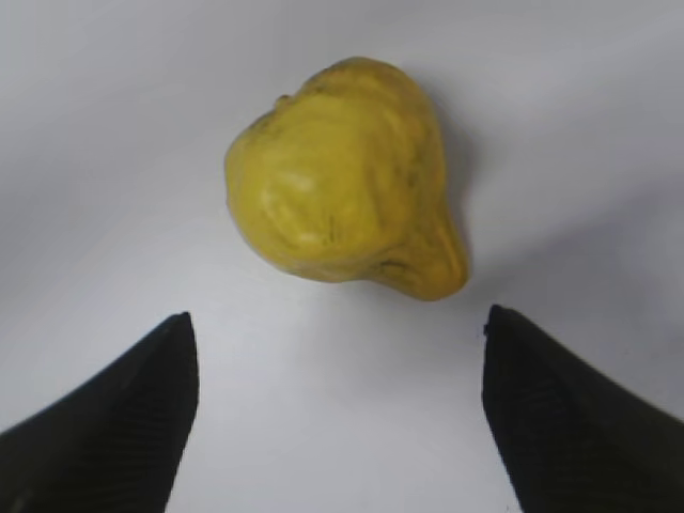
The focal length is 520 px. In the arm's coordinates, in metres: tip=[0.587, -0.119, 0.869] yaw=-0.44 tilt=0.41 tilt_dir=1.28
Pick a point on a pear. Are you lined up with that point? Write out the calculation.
Pear: at (342, 176)
Spot straight below the gripper: (349, 295)
Gap right in the image: about 0.000 m
Gap up in the image: about 0.040 m
Image right, in the arm's axes = (cos(yaw), sin(yaw)) = (cos(-0.44), sin(-0.44)) = (0.905, -0.426)
Image up, in the arm's axes = (-sin(yaw), cos(yaw)) = (0.426, 0.905)
Move = gap right * image right + gap up * image up = 0.000 * (0.905, -0.426) + 0.040 * (0.426, 0.905) = (0.017, 0.036) m
Goal = tip + move = (0.587, -0.119) + (0.017, 0.036) = (0.604, -0.083) m
Length of the move = sqrt(0.017^2 + 0.036^2) = 0.040 m
Lined up (within 0.02 m)? 0.040 >= 0.02, so no
